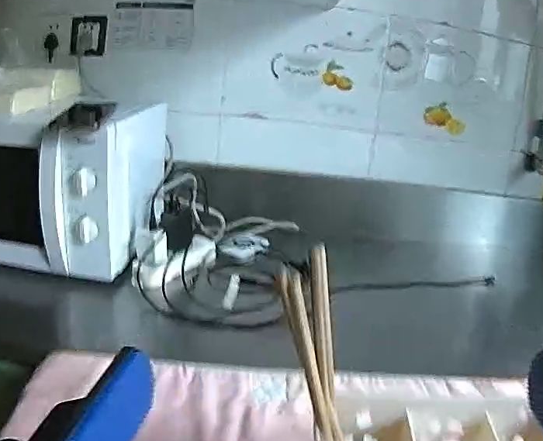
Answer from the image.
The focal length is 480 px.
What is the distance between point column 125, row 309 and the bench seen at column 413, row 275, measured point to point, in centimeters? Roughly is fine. 52 cm
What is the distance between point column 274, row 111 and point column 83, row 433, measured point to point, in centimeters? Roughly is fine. 94 cm
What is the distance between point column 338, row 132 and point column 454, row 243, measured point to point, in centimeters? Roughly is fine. 36 cm
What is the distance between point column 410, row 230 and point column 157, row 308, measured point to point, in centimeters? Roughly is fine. 60 cm
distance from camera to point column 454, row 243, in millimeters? 1029 mm
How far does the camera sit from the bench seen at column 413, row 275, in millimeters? 863 mm
